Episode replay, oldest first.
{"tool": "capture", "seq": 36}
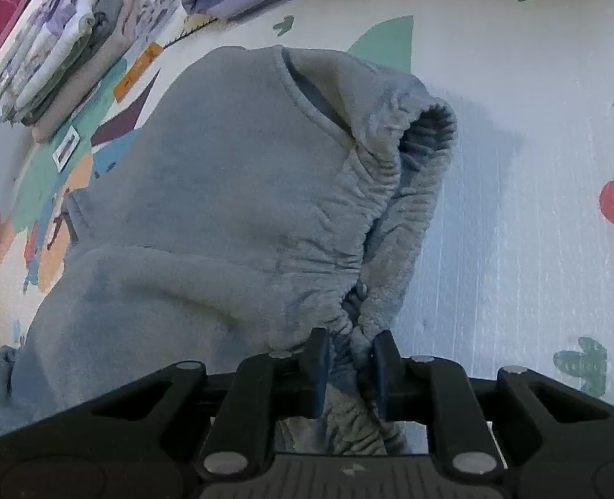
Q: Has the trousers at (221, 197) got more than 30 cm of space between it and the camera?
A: no
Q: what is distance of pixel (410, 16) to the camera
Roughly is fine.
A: 24 cm
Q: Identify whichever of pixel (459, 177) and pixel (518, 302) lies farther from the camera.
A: pixel (459, 177)
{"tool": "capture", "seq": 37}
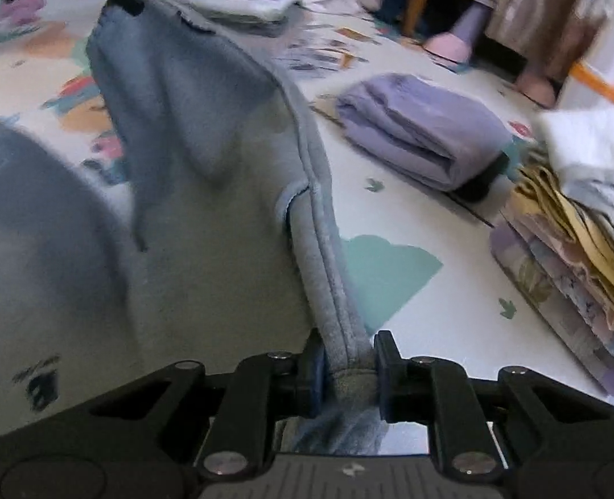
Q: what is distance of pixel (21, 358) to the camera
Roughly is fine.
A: 23 cm
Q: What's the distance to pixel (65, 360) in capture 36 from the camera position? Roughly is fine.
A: 21 cm
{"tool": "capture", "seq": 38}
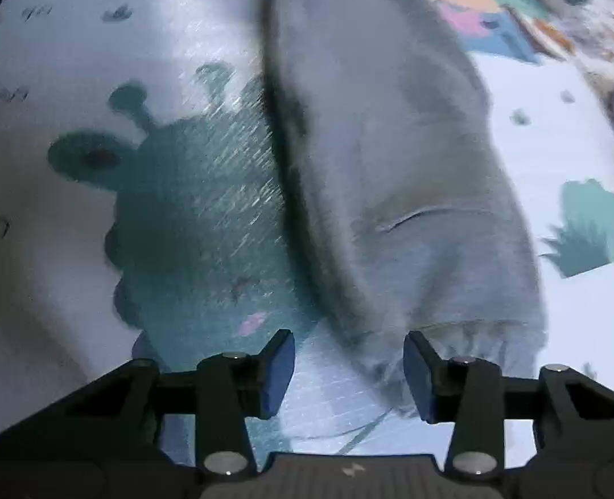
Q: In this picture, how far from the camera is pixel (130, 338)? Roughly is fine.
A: 20 cm
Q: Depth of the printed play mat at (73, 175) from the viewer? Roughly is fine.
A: 22 cm
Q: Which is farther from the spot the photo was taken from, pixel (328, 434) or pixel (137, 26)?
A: pixel (137, 26)
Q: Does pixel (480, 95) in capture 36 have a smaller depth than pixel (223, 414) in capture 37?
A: no
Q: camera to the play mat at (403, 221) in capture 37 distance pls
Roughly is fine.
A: 42 cm
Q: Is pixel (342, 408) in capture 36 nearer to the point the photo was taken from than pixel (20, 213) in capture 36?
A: yes
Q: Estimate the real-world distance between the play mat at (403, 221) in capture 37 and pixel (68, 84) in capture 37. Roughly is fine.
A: 49 cm
